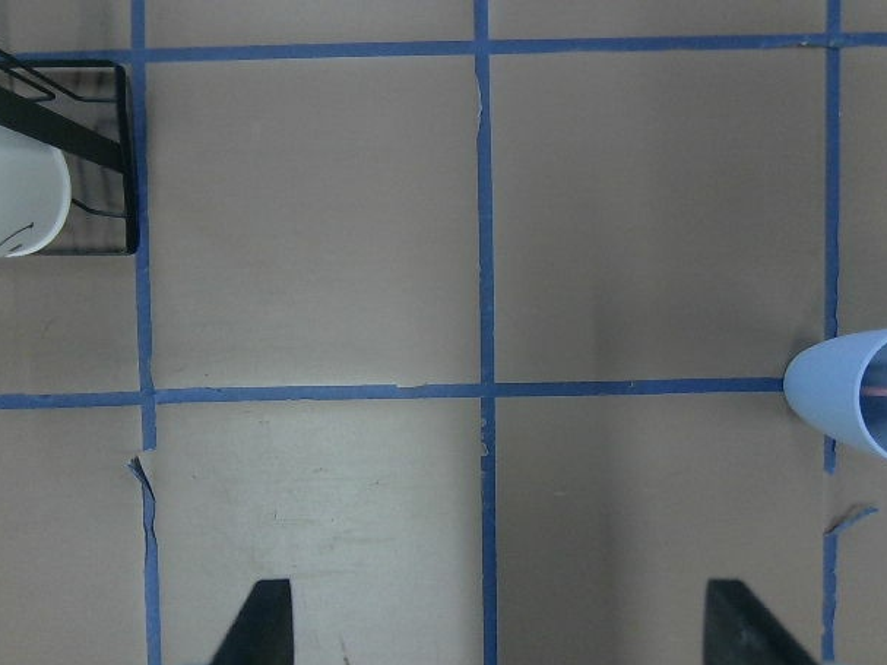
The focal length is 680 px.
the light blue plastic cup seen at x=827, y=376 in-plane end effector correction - 22 cm right, then 2 cm up
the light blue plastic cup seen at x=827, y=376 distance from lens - 41 cm
